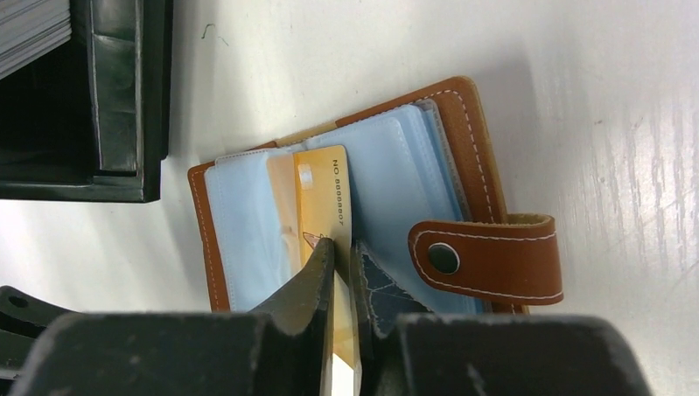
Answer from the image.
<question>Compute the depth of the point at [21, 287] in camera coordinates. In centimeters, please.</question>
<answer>40.5 cm.</answer>
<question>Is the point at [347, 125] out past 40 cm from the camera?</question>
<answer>No.</answer>
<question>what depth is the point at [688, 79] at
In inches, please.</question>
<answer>3.9 in.</answer>
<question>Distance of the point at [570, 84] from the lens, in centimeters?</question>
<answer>11.3 cm.</answer>
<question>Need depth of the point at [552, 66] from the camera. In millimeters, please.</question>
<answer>114 mm.</answer>
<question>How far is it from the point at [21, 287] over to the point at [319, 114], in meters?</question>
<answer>0.444 m.</answer>
